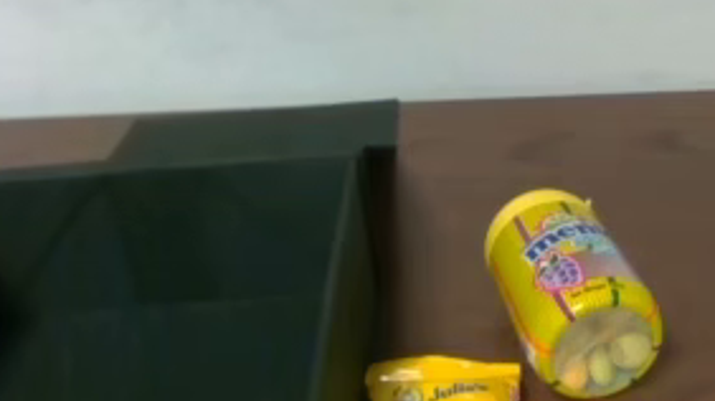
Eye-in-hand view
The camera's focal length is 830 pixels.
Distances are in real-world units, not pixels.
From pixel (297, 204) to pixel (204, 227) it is 1.8 inches.
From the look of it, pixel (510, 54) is 23.3 inches from the camera.
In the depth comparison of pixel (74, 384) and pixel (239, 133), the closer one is pixel (74, 384).
